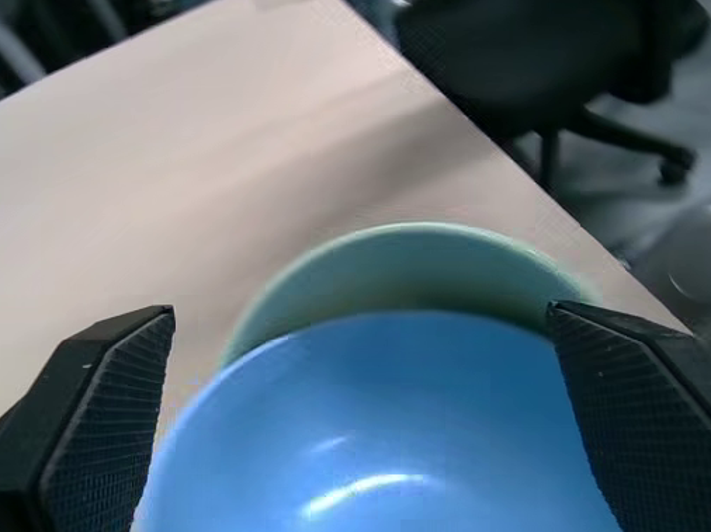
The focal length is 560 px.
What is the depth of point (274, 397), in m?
0.182
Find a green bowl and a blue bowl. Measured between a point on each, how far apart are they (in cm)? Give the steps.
Green bowl: at (402, 266), depth ~ 17.3 cm
Blue bowl: at (387, 461), depth ~ 19.2 cm
Offset across the image ~ 6.7 cm
Depth offset = 19.2 - 17.3 = 1.9 cm
Straight-line distance = sqrt(offset across the image**2 + depth offset**2) = sqrt(6.7**2 + 1.9**2) = 7.0 cm
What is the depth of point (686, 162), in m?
1.038
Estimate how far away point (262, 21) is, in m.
0.508
